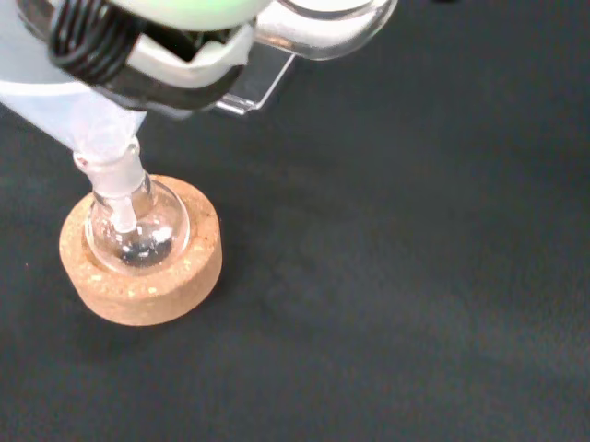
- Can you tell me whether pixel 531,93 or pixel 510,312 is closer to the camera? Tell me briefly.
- Pixel 510,312, it seems.
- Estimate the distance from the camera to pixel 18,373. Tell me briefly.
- 27 cm.
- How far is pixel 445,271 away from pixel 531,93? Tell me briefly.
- Estimated: 18 cm.
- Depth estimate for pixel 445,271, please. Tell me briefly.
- Roughly 32 cm.
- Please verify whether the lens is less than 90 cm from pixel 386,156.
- Yes.
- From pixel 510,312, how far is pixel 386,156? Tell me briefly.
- Estimated: 13 cm.
